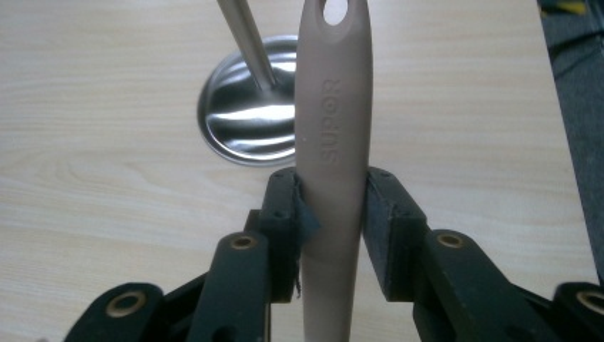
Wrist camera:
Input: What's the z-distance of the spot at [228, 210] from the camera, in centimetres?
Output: The spot at [228, 210] sits about 25.3 centimetres away.
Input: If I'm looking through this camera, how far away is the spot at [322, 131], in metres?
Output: Close to 0.088 metres.
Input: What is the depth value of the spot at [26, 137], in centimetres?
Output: It's roughly 33.8 centimetres from the lens.
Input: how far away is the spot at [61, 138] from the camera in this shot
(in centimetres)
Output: 32.6 centimetres.
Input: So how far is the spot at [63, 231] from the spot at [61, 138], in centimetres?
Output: Approximately 10.9 centimetres.
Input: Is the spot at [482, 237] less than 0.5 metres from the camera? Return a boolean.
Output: true
